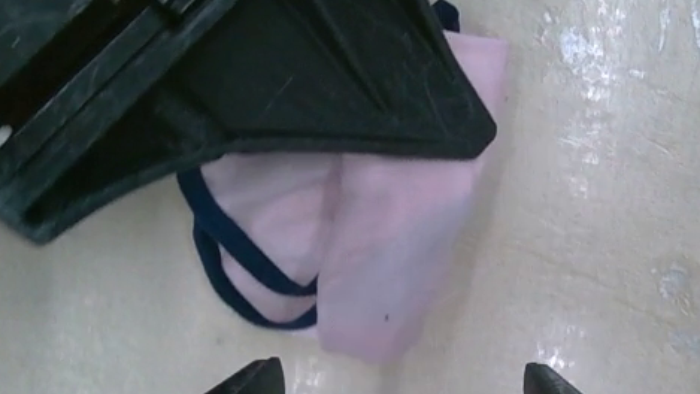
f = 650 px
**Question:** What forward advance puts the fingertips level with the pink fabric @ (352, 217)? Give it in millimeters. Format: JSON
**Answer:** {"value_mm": 50}

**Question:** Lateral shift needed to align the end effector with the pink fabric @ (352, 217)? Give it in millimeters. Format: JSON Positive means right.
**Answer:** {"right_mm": -15}

